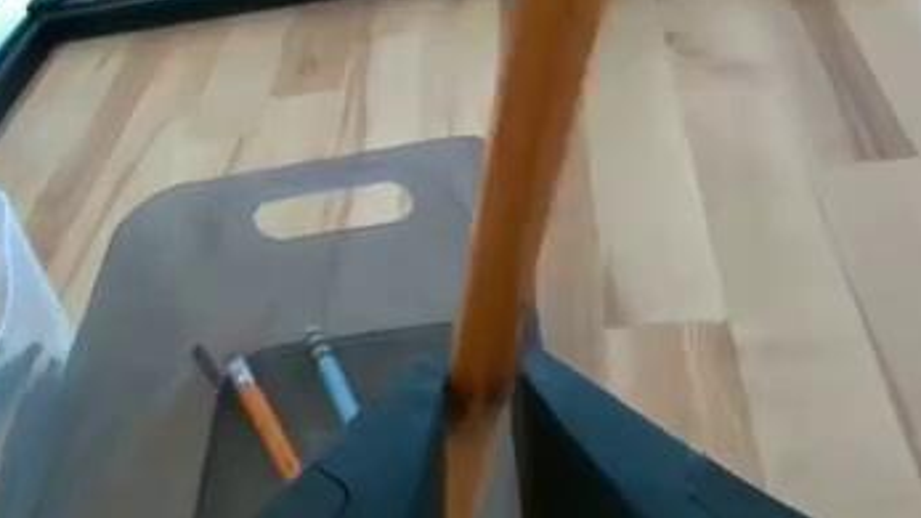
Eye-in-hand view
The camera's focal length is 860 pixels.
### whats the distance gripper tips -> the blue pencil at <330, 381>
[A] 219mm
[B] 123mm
A

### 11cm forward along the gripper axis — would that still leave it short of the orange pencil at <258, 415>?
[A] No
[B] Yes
B

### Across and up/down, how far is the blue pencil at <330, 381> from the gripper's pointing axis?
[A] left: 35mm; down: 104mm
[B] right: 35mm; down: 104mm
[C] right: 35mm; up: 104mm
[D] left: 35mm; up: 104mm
A

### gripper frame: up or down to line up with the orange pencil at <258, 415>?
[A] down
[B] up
A

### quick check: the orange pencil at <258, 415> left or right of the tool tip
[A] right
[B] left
B

